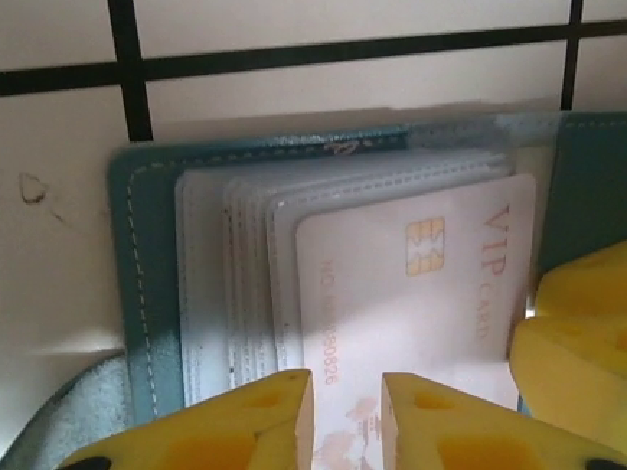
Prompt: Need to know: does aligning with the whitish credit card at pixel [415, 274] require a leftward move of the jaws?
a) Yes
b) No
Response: b) No

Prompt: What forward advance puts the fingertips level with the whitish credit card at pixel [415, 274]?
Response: 0.026 metres

